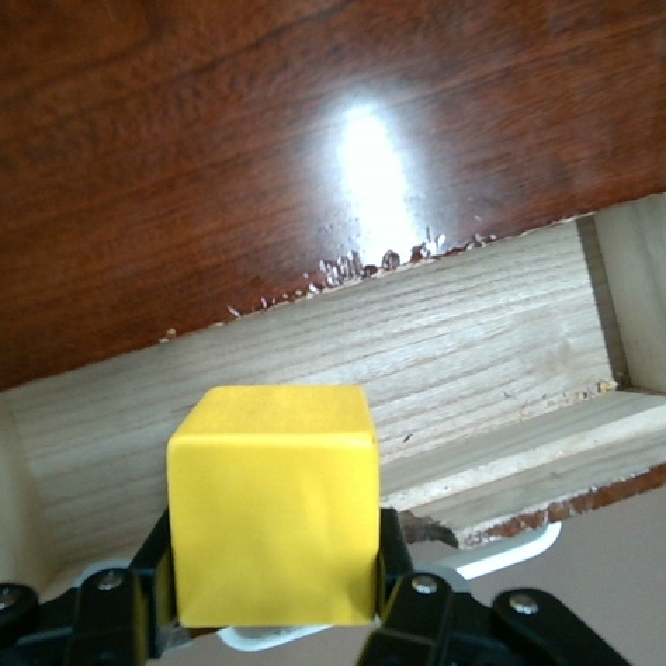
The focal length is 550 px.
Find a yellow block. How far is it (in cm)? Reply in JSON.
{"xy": [271, 464], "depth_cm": 13.2}
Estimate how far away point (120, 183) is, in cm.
16.7
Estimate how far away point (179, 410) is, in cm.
26.3
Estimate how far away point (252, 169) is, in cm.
17.1
